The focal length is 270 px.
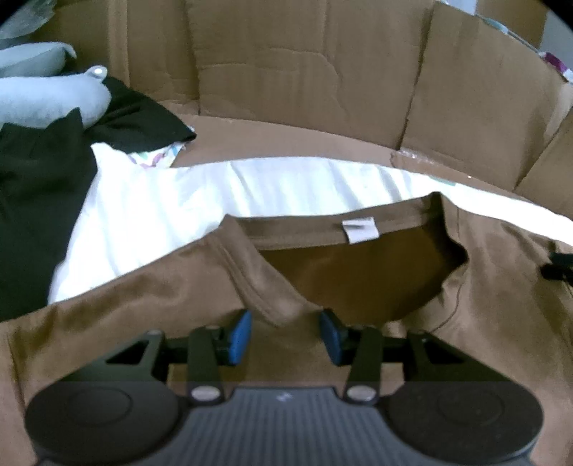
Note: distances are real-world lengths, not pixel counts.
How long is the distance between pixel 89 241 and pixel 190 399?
0.195 m

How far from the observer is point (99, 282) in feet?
0.546

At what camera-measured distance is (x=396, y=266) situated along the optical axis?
0.182 meters

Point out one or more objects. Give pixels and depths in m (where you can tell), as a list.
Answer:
- white label [360, 229]: 0.198 m
- black garment [43, 201]
- grey plush toy [47, 97]
- brown T-shirt [501, 287]: 0.170 m
- white sheet [251, 186]: 0.228 m

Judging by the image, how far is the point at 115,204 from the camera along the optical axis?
20.7 cm

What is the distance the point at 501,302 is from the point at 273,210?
207mm

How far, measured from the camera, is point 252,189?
0.226m

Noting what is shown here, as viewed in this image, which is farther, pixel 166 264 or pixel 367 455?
pixel 166 264

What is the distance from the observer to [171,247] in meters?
0.188

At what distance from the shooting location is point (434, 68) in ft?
0.766

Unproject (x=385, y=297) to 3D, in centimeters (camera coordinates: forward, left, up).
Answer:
(16.9, -6.9, -2.8)

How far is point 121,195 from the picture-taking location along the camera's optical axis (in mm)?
213

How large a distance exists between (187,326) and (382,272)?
13.4 centimetres

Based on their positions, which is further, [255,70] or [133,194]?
[255,70]

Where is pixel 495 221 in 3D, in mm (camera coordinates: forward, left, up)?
(208, -217, 34)

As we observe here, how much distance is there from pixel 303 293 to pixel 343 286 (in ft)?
0.091

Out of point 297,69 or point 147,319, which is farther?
point 297,69

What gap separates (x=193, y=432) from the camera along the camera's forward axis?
0.148 feet
